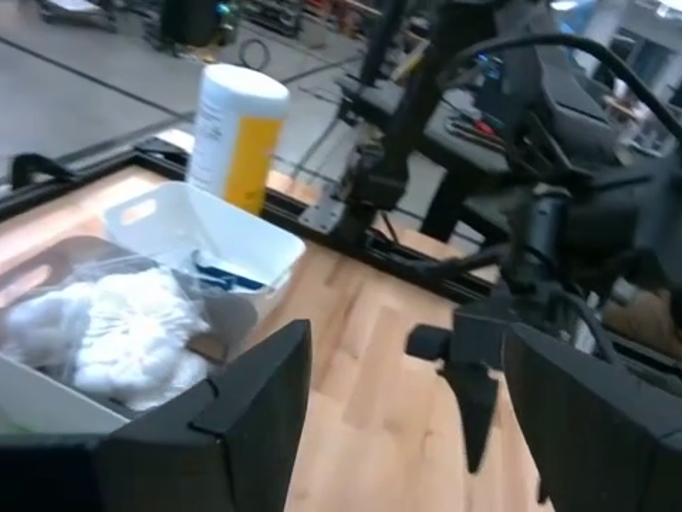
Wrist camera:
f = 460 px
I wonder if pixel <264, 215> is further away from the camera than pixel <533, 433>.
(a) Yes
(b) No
(a)
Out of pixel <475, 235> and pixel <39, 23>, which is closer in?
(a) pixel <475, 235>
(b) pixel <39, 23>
(a)
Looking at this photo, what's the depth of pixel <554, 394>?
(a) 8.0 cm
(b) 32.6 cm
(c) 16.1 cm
(a)
